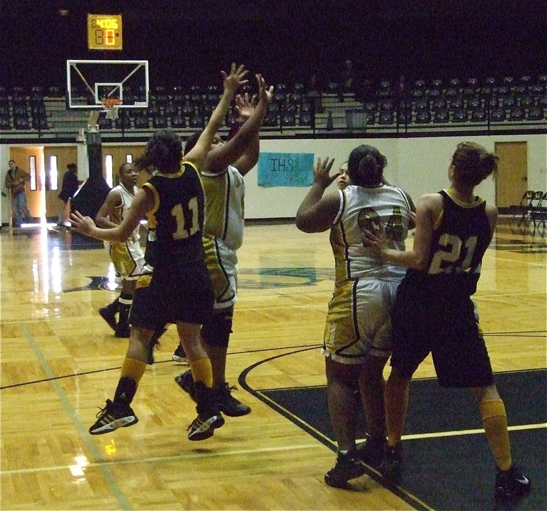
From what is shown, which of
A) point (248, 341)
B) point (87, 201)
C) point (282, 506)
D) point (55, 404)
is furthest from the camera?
point (87, 201)

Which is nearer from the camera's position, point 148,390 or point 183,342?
point 183,342

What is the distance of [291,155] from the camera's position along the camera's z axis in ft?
83.5

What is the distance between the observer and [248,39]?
93.4 ft

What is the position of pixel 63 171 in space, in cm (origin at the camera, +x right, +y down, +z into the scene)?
(-627, -251, 2631)

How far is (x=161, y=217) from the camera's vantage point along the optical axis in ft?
15.1

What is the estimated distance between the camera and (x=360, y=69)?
2834 centimetres

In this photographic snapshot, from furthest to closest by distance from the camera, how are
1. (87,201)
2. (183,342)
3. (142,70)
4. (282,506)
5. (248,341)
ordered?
1. (142,70)
2. (87,201)
3. (248,341)
4. (183,342)
5. (282,506)

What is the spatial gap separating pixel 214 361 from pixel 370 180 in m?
1.60

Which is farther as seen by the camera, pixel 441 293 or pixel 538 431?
pixel 538 431

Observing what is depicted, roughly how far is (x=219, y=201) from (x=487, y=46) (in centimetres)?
2462

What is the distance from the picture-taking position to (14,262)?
49.1ft

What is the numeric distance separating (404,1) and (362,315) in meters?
25.0

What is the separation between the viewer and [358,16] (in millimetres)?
27891

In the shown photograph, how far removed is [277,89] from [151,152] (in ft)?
75.8

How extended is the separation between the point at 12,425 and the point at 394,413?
241 centimetres

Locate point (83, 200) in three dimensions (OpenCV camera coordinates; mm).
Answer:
(-4667, -1361, 21703)

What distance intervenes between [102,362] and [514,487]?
3.99 metres

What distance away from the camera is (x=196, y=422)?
4691mm

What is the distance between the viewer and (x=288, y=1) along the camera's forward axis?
27.8 metres

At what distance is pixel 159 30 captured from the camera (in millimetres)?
28156

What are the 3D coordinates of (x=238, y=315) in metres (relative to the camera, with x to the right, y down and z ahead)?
(-0.37, 0.64, 9.33)

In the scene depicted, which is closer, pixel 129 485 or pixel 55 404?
pixel 129 485
